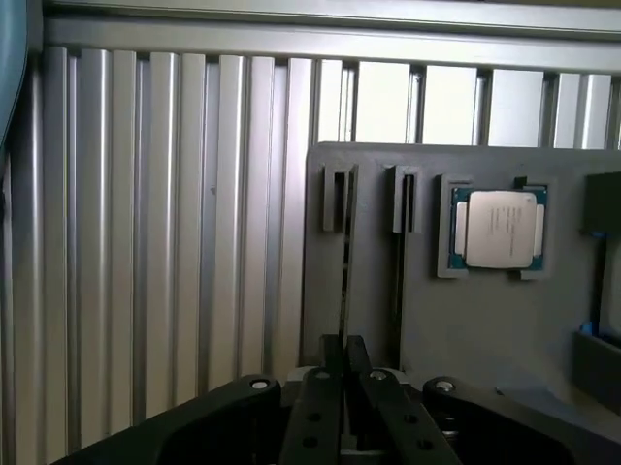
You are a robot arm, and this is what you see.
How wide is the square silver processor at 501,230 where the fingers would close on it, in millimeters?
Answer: ~39 mm
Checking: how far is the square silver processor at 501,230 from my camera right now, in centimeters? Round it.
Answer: ~21 cm
